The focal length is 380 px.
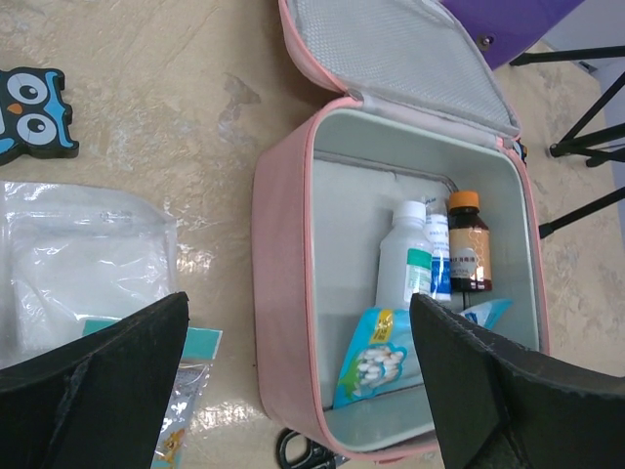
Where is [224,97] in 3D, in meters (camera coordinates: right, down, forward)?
(-0.073, -0.108, 0.292)

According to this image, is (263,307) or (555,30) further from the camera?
(555,30)

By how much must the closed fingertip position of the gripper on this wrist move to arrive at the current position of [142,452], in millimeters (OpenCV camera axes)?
(-42, 37, -41)

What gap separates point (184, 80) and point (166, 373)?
225 millimetres

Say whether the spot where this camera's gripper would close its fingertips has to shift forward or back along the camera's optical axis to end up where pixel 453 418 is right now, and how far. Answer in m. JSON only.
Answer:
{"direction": "back", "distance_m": 0.046}

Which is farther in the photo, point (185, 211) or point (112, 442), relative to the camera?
point (185, 211)

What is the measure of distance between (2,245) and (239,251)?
0.137 m

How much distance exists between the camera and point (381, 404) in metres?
0.286

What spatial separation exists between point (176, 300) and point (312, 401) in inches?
4.43

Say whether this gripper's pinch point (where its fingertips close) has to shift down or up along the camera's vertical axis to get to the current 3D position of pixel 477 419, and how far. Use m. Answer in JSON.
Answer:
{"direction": "down", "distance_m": 0.018}

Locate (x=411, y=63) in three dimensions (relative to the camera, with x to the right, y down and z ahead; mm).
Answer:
(82, -155, 335)

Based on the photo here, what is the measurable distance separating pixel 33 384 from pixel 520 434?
0.090m

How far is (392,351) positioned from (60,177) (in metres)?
0.256

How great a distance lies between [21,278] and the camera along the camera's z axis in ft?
0.640

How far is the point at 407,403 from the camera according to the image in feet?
0.942

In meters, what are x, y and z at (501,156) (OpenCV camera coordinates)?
(0.168, -0.074, 0.347)

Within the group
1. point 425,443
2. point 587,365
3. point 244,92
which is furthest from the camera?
point 587,365

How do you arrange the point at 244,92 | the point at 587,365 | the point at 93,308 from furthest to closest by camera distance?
1. the point at 587,365
2. the point at 244,92
3. the point at 93,308

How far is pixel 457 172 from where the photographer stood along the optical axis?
388 millimetres

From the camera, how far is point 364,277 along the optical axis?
34.1cm

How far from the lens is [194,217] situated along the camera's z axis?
0.267m

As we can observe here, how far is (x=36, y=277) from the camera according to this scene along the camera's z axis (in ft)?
0.648

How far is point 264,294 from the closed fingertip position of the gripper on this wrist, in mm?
117

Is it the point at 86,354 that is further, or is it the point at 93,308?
the point at 93,308

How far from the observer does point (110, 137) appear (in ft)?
0.798

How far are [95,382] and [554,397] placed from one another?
0.092 metres

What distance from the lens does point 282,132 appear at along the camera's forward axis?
1.039 feet
